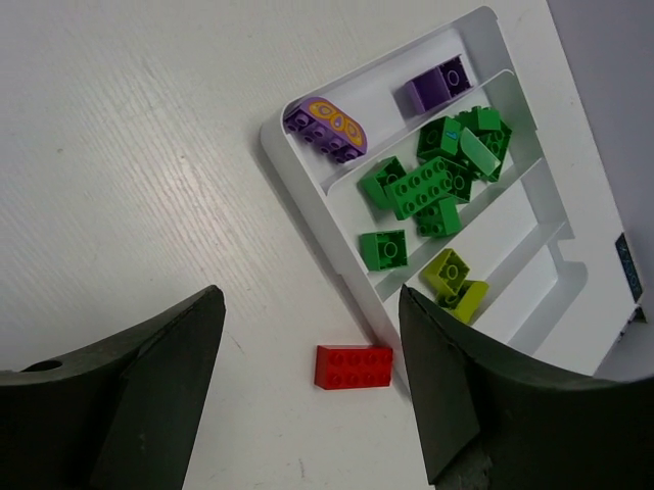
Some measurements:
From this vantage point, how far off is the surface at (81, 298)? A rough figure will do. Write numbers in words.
twenty-five centimetres
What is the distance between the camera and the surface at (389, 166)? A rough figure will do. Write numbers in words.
thirty-four centimetres
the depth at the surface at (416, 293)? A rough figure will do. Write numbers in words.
fourteen centimetres
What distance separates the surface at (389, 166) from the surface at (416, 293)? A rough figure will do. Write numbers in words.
twenty-three centimetres
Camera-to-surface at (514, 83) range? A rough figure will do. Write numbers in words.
forty centimetres
